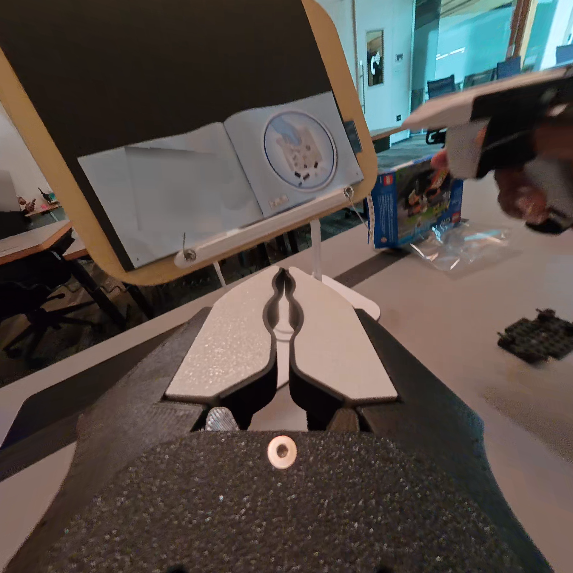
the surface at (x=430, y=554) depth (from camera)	3.8cm.
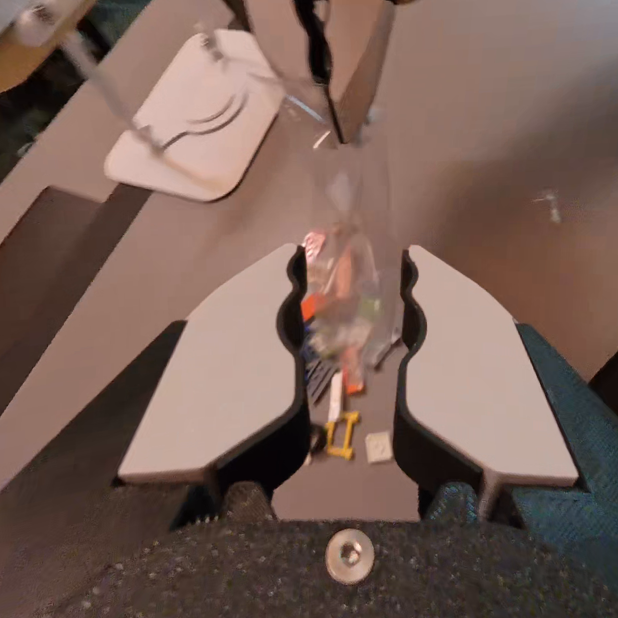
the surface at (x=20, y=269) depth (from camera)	44.1cm.
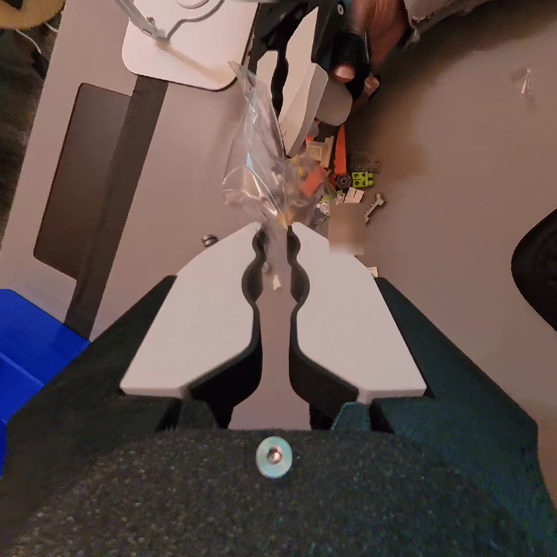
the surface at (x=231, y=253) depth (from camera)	10.4cm.
